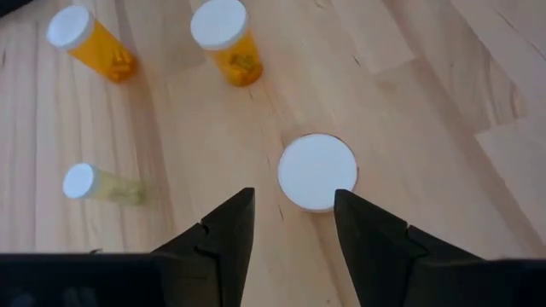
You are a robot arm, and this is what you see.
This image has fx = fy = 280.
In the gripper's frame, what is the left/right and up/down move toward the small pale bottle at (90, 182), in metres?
Left: 0.142 m / down: 0.029 m
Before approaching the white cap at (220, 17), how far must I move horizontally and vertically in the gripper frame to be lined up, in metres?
Left: 0.052 m / up: 0.083 m
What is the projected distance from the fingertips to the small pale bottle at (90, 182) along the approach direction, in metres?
0.080 m
